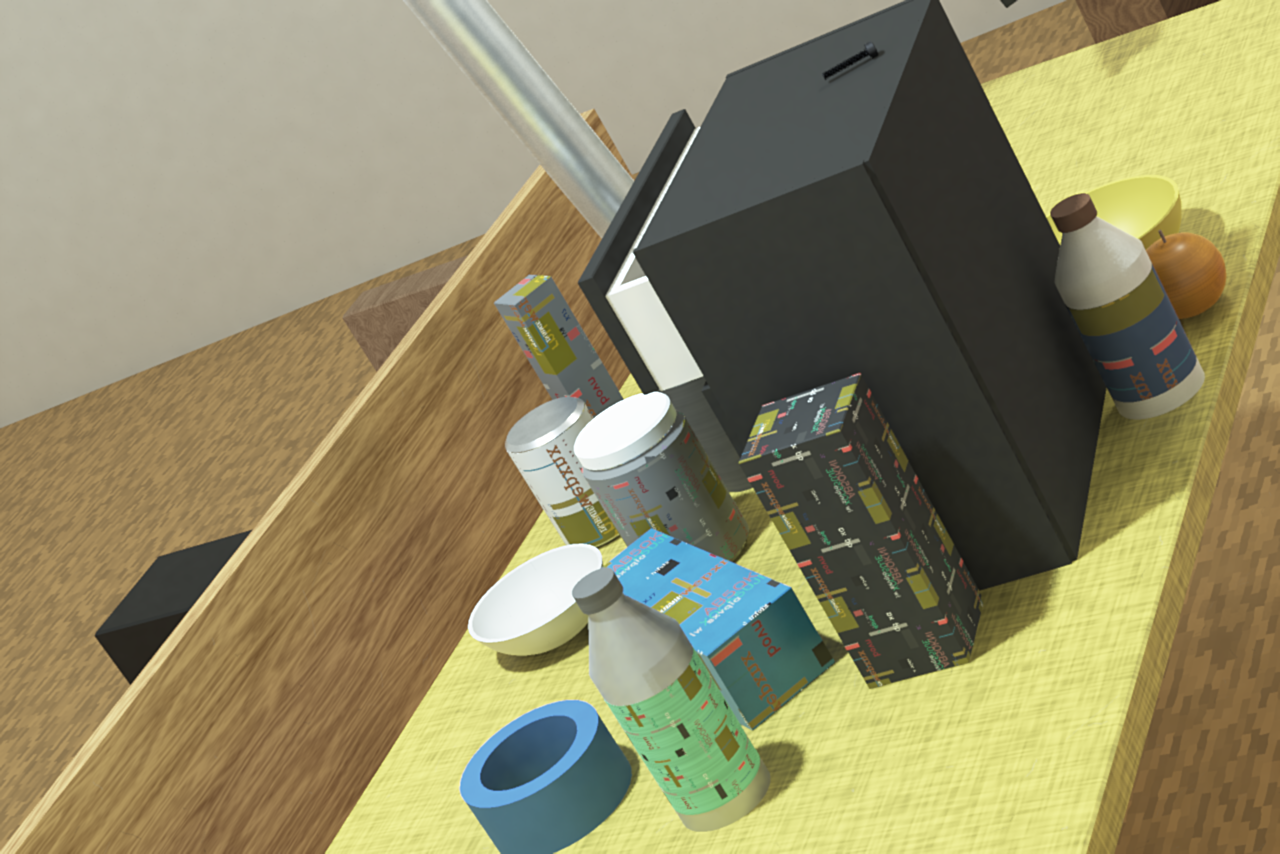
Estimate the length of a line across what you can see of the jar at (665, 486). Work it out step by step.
True span ≈ 8.7 cm
Opposite edges: (611, 519), (710, 461)
Apparent span = √((710 − 611)² + (519 − 461)²) = 115 px
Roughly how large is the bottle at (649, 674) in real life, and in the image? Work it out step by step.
True span ≈ 18.6 cm
Opposite edges: (587, 575), (739, 818)
Apparent span = √((739 − 587)² + (818 − 575)²) = 287 px
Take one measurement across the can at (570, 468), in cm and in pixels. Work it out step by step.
True span ≈ 12.4 cm
Opposite edges: (535, 409), (614, 539)
Apparent span = √((614 − 535)² + (539 − 409)²) = 152 px
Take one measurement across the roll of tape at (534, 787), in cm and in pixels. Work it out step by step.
True span ≈ 10.6 cm
Opposite edges: (480, 824), (612, 736)
Apparent span = √((612 − 480)² + (824 − 736)²) = 159 px
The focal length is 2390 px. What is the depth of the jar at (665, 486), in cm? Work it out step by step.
Distance = focal length × true span / apparent span = 2390 × 8.7 / 115 = 180.8 cm
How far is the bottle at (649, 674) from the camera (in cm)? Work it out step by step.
Distance = focal length × true span / apparent span = 2390 × 18.6 / 287 = 154.9 cm
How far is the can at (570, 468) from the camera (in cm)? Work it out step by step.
Distance = focal length × true span / apparent span = 2390 × 12.4 / 152 = 195.0 cm
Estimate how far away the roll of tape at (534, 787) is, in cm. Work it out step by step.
Distance = focal length × true span / apparent span = 2390 × 10.6 / 159 = 159.3 cm
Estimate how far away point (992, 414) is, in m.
1.530
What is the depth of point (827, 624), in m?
1.669
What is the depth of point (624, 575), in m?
1.734
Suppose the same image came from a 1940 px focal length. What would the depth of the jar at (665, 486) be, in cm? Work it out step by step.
Distance = focal length × true span / apparent span = 1940 × 8.7 / 115 = 146.8 cm
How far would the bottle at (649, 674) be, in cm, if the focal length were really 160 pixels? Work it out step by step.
Distance = focal length × true span / apparent span = 160 × 18.6 / 287 = 10.4 cm
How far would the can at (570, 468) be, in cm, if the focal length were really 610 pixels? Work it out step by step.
Distance = focal length × true span / apparent span = 610 × 12.4 / 152 = 49.8 cm
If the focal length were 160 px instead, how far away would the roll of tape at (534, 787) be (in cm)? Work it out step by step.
Distance = focal length × true span / apparent span = 160 × 10.6 / 159 = 10.7 cm
